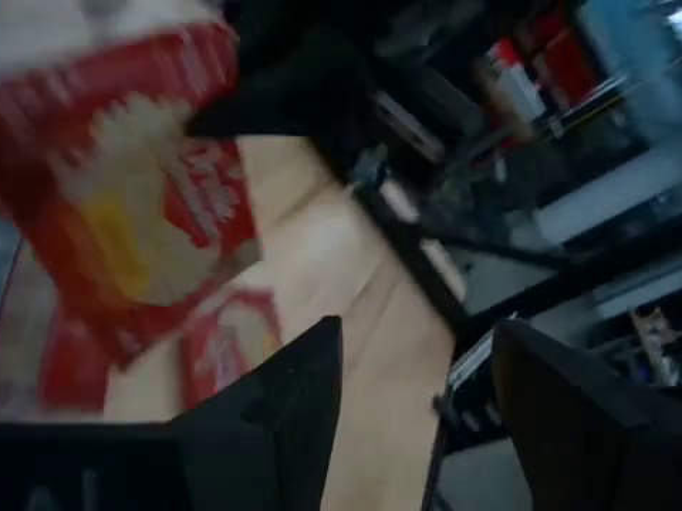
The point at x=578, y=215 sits 4.906 m from the camera.
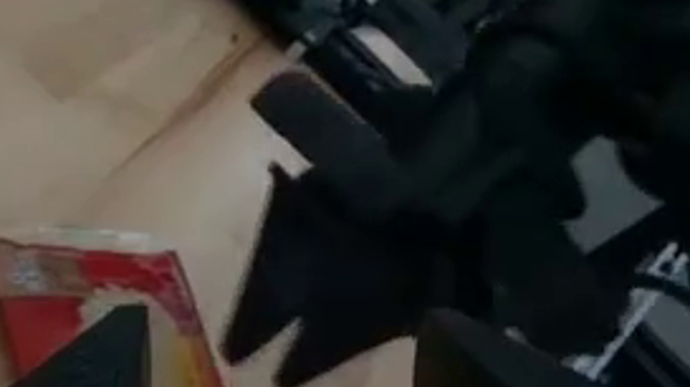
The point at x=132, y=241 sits 0.400 m from the camera.
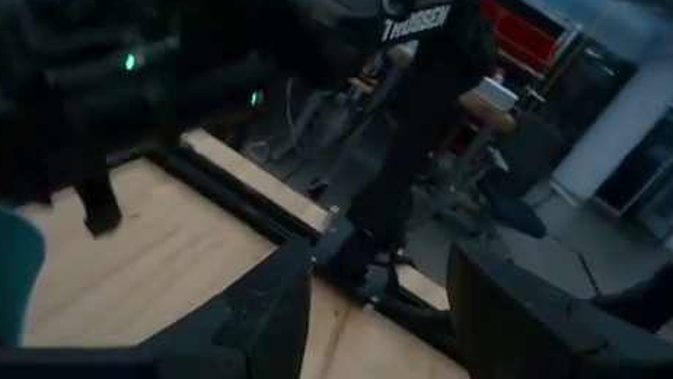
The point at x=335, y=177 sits 3.293 m from the camera.
